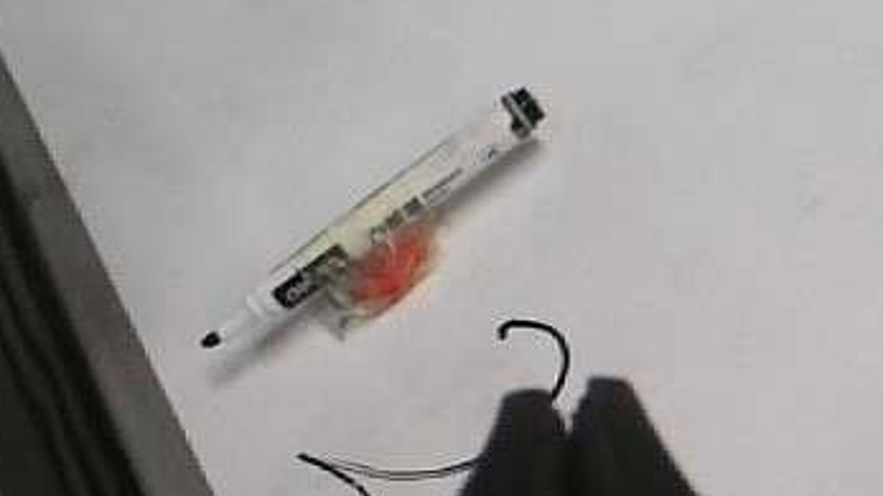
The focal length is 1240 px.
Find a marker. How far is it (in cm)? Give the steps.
Location: (484, 141)
Endpoints: (204, 347), (538, 101)
Apparent size = √((538 - 204)² + (347 - 101)²) = 415 px
Real size ≈ 13.9 cm
Distance = focal length × real size / apparent size = 1240 × 13.9 / 415 = 41.5 cm
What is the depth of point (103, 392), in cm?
45.1
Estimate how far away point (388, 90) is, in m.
0.478
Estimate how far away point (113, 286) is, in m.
0.491
